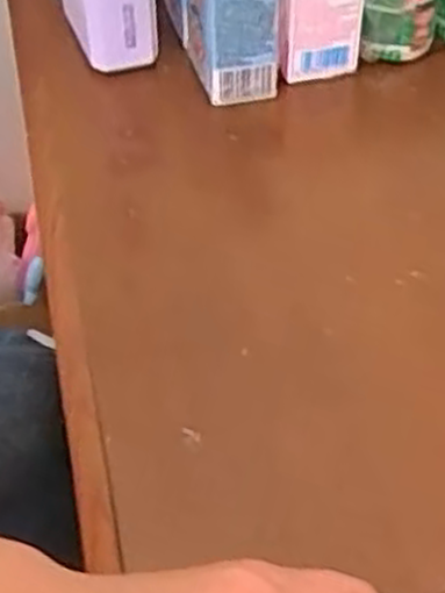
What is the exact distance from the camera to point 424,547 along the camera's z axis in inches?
11.87

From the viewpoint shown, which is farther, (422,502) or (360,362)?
(360,362)

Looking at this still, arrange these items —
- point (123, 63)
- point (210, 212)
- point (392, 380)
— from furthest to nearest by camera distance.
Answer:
point (123, 63)
point (210, 212)
point (392, 380)

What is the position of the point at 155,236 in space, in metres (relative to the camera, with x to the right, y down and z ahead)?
(-0.028, -0.025, 0.401)

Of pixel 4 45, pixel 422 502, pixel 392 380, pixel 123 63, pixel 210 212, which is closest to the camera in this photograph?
pixel 422 502

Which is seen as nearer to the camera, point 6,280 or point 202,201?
point 202,201

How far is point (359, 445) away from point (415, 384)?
0.036 meters

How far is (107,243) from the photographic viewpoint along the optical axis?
402 mm

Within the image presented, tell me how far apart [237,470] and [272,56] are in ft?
0.708

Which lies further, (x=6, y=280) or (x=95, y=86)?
(x=6, y=280)

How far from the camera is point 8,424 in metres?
0.381

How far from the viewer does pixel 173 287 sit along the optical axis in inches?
15.07

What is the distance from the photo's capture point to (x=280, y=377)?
0.350 metres

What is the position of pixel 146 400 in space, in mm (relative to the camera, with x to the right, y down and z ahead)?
(-27, 38, 345)

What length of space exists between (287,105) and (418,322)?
0.153 metres

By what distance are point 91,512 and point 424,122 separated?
26.1 centimetres

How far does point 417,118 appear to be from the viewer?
470 millimetres

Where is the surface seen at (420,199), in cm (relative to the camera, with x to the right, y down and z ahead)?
(9.0, -4.4, 42.1)

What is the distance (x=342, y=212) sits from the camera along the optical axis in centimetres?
41.3

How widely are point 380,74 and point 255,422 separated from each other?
23.1 centimetres

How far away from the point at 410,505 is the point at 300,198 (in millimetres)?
158

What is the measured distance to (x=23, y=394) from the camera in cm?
39.1

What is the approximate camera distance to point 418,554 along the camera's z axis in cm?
30.0
